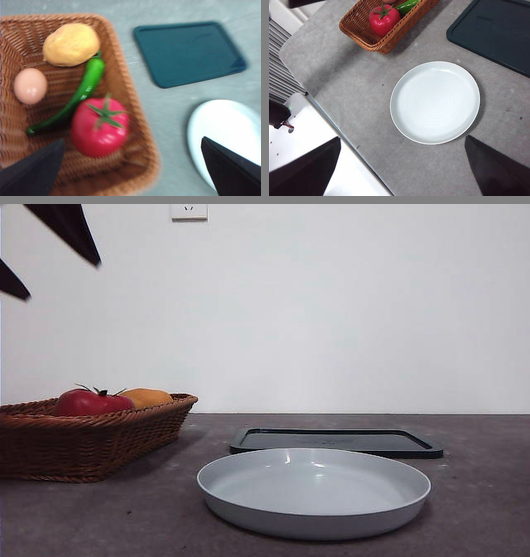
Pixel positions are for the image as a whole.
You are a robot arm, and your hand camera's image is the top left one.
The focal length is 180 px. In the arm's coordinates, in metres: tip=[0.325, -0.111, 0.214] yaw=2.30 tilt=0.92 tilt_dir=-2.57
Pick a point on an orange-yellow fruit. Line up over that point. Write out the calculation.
Orange-yellow fruit: at (71, 44)
Going straight down, the gripper lands at: (112, 177)
Error right in the image ~ -0.079 m
Error up in the image ~ 0.182 m
Image right, in the arm's axes = (cos(yaw), sin(yaw)) = (cos(2.30), sin(2.30)) = (-0.666, 0.746)
Image up, in the arm's axes = (-sin(yaw), cos(yaw)) = (-0.746, -0.666)
Move = error right * image right + error up * image up = -0.079 * (-0.666, 0.746) + 0.182 * (-0.746, -0.666) = (-0.083, -0.180) m
New position = tip + move = (0.325, -0.111) + (-0.083, -0.180) = (0.242, -0.291) m
Distance to move = sqrt((-0.083)**2 + (-0.180)**2) = 0.198 m
Lined up to begin with (within 0.02 m)? 0.198 >= 0.02, so no
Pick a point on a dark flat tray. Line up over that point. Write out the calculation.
Dark flat tray: at (187, 53)
Going straight down, the gripper lands at: (112, 177)
Error right in the image ~ 0.163 m
Error up in the image ~ 0.277 m
Image right, in the arm's axes = (cos(yaw), sin(yaw)) = (cos(2.30), sin(2.30)) = (-0.666, 0.746)
Image up, in the arm's axes = (-sin(yaw), cos(yaw)) = (-0.746, -0.666)
Move = error right * image right + error up * image up = 0.163 * (-0.666, 0.746) + 0.277 * (-0.746, -0.666) = (-0.315, -0.063) m
New position = tip + move = (0.325, -0.111) + (-0.315, -0.063) = (0.010, -0.174) m
Distance to move = sqrt((-0.315)**2 + (-0.063)**2) = 0.321 m
Lined up to begin with (within 0.02 m)? 0.321 >= 0.02, so no
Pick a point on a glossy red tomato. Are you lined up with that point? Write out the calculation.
Glossy red tomato: at (100, 127)
Going straight down, the gripper lands at: (112, 177)
Error right in the image ~ -0.023 m
Error up in the image ~ 0.051 m
Image right, in the arm's axes = (cos(yaw), sin(yaw)) = (cos(2.30), sin(2.30)) = (-0.666, 0.746)
Image up, in the arm's axes = (-sin(yaw), cos(yaw)) = (-0.746, -0.666)
Move = error right * image right + error up * image up = -0.023 * (-0.666, 0.746) + 0.051 * (-0.746, -0.666) = (-0.023, -0.051) m
New position = tip + move = (0.325, -0.111) + (-0.023, -0.051) = (0.302, -0.162) m
Distance to move = sqrt((-0.023)**2 + (-0.051)**2) = 0.056 m
Lined up (within 0.02 m)? 0.056 >= 0.02, so no
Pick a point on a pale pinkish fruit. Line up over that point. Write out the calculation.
Pale pinkish fruit: at (30, 85)
Going straight down, the gripper lands at: (112, 177)
Error right in the image ~ -0.126 m
Error up in the image ~ 0.115 m
Image right, in the arm's axes = (cos(yaw), sin(yaw)) = (cos(2.30), sin(2.30)) = (-0.666, 0.746)
Image up, in the arm's axes = (-sin(yaw), cos(yaw)) = (-0.746, -0.666)
Move = error right * image right + error up * image up = -0.126 * (-0.666, 0.746) + 0.115 * (-0.746, -0.666) = (-0.002, -0.171) m
New position = tip + move = (0.325, -0.111) + (-0.002, -0.171) = (0.323, -0.282) m
Distance to move = sqrt((-0.002)**2 + (-0.171)**2) = 0.171 m
Lined up to begin with (within 0.02 m)? 0.171 >= 0.02, so no
